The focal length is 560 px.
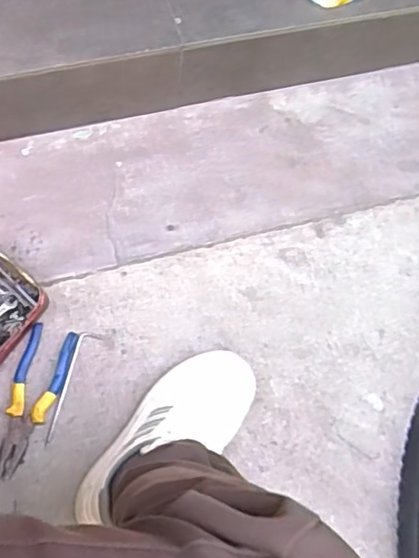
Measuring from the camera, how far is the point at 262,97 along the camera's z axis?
38.20 inches

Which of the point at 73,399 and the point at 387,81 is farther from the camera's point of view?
the point at 387,81

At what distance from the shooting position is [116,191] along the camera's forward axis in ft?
2.906

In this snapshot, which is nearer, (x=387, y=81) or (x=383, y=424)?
(x=383, y=424)

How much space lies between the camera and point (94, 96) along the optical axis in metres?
0.835

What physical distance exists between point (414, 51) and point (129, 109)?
20.80 inches

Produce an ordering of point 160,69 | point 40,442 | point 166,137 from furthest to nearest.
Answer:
point 166,137 → point 160,69 → point 40,442

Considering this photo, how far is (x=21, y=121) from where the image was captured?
2.794ft

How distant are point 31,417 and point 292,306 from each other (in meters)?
0.397

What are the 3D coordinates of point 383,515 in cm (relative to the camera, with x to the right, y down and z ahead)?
(22.1, 29.8, 78.8)

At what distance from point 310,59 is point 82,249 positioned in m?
0.509

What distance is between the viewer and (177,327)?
2.703ft

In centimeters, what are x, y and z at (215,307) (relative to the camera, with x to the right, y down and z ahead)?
(0.8, 3.9, 83.8)

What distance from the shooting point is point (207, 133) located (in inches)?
36.81

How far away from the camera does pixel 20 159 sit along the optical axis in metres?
0.890

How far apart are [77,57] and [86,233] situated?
0.875 feet

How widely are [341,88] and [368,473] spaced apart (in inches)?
24.88

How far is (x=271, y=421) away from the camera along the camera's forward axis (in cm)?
80.7

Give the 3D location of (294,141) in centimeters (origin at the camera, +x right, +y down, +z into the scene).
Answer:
(14.8, -23.8, 95.1)

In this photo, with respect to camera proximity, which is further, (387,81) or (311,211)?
(387,81)

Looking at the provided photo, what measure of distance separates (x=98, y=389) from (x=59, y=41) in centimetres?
50.5

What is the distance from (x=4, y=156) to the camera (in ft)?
2.910

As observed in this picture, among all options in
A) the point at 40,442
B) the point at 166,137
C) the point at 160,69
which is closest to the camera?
the point at 40,442
